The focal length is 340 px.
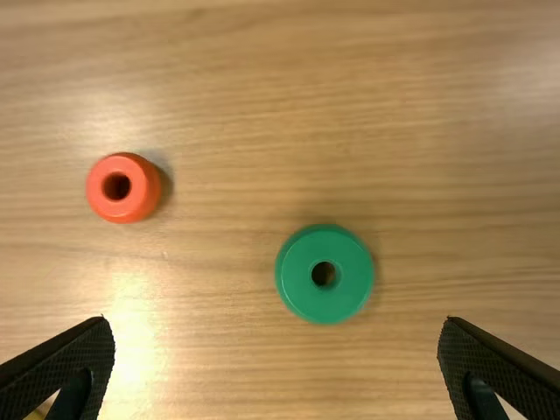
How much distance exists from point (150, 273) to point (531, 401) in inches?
7.83

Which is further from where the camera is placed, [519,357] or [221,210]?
[221,210]

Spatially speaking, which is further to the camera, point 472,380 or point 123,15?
point 123,15

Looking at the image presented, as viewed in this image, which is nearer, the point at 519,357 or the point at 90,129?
the point at 519,357

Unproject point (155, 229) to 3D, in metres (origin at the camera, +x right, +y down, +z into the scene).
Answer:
(-0.076, 0.012, 0.217)

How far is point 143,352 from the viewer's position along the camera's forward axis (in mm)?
212

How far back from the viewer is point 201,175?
0.219 meters

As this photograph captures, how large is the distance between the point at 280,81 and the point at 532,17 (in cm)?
17.0

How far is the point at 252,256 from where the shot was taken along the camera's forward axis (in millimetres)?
214

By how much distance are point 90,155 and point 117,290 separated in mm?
90

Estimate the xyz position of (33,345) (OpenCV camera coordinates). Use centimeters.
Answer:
(-15.4, 8.6, 21.4)

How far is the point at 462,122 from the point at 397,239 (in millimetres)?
86

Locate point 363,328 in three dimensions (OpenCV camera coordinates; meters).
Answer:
(0.055, 0.073, 0.210)

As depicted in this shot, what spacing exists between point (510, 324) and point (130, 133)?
0.883 ft

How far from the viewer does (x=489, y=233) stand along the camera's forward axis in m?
0.211

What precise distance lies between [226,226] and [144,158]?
0.065 meters

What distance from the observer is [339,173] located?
21.6 cm

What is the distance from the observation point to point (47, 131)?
0.733 feet

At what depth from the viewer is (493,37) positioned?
0.721 feet

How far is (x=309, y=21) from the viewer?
22.4 centimetres

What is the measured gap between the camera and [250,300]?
213 mm
